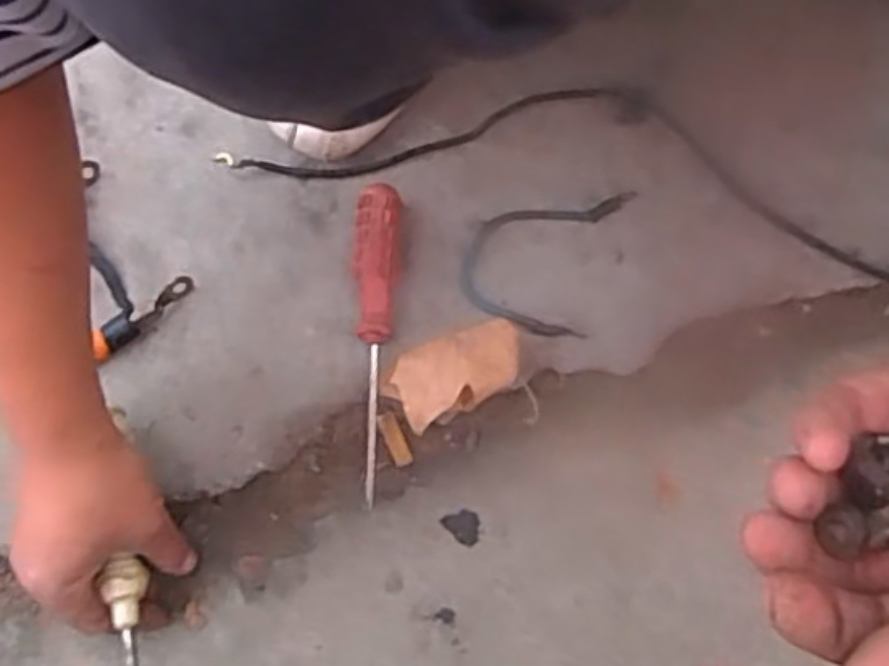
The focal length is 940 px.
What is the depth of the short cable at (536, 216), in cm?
56.4
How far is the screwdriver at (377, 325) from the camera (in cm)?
55.4
